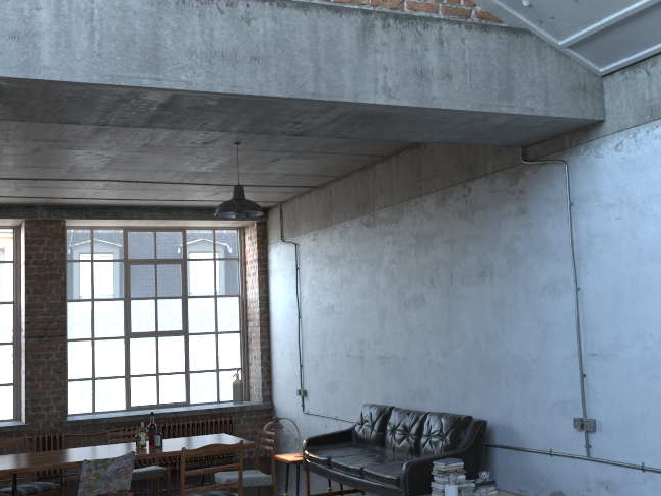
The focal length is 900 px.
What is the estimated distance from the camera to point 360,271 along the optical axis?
11185 mm

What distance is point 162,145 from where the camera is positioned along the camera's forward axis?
31.1 feet

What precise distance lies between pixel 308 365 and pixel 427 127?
6564mm

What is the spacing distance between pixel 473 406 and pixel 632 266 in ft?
8.78

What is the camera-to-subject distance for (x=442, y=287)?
9.31 meters

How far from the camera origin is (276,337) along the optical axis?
14111 mm

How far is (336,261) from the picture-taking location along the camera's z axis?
11.9 metres

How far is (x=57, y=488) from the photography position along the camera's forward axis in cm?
932

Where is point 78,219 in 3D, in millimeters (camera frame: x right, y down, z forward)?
(-3662, -428, 13417)

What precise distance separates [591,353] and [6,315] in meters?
9.55

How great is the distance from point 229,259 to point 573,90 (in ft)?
29.9

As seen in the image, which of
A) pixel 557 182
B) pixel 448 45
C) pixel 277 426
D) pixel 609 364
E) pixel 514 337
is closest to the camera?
pixel 448 45

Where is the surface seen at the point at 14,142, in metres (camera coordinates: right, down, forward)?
(-3.11, -1.04, 9.09)

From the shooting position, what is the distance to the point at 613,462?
6831 mm

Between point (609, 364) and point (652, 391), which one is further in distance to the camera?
point (609, 364)

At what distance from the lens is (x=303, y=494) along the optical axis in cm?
1077

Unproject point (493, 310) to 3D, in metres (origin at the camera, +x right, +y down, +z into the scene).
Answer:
(1.54, 0.59, 8.41)

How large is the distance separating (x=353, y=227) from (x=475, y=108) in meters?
5.05

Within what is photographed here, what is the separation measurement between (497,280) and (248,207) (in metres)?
2.65

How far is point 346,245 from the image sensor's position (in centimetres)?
1159

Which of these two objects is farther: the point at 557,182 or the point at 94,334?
the point at 94,334

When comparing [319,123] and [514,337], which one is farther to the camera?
[514,337]

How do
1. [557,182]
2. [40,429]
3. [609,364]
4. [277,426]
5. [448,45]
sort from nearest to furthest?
[448,45]
[609,364]
[557,182]
[277,426]
[40,429]
